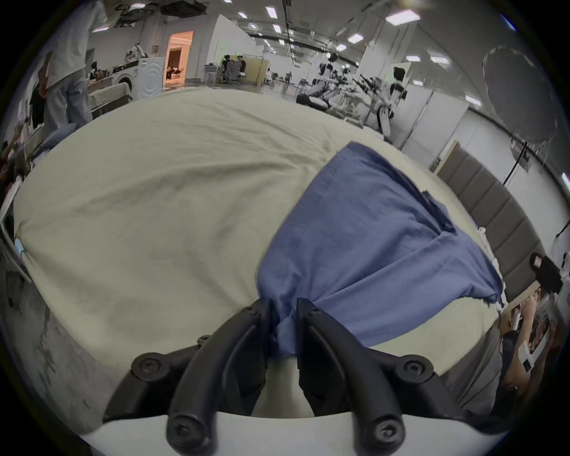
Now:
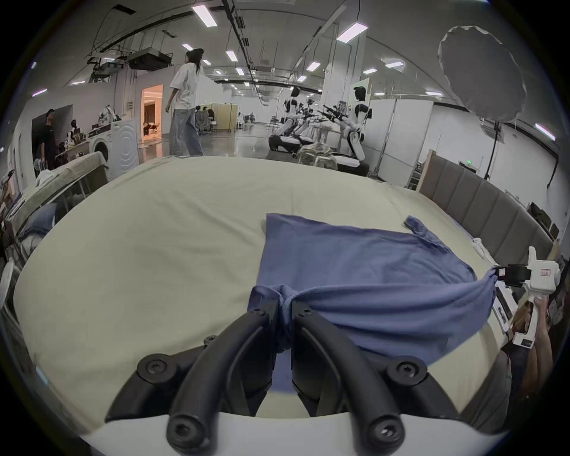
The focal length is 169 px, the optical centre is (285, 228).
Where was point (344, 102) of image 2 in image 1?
[380, 79]
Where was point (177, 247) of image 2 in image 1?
[231, 121]
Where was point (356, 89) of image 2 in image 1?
[396, 69]
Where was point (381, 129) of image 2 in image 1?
[411, 115]
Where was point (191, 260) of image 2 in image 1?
[245, 128]
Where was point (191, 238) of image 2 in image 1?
[244, 119]
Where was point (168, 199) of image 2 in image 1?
[215, 102]
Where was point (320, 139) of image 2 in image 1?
[350, 105]
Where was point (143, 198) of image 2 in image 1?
[188, 100]
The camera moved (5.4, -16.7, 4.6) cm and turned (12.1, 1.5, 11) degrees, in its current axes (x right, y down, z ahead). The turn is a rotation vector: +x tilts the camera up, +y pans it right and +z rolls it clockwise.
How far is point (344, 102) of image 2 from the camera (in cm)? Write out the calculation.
Same point in image 1: (380, 79)
Lens distortion: too large to triangulate
Depth by eye ~ 428.1 cm
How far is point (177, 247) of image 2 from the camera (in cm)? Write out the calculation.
Same point in image 1: (231, 121)
Lens distortion: too large to triangulate
Depth by eye ~ 28.3 cm
